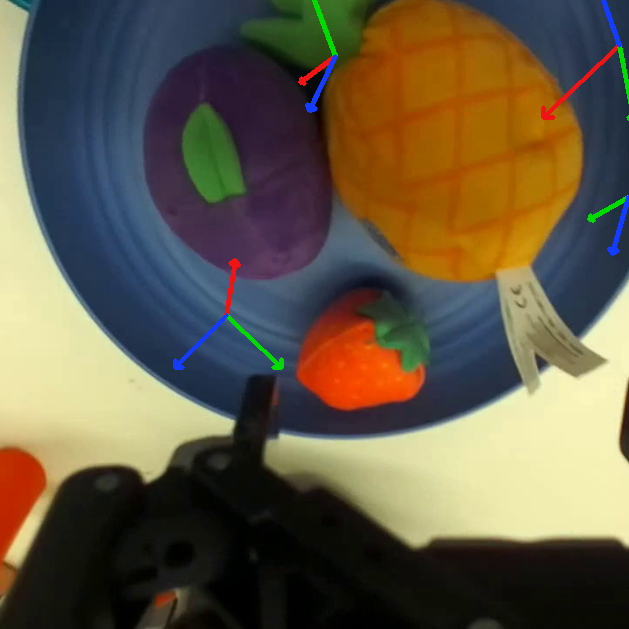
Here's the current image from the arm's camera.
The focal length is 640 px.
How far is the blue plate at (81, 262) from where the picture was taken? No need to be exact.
27 centimeters
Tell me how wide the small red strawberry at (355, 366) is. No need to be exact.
5 centimeters
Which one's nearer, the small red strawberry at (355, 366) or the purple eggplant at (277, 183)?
the purple eggplant
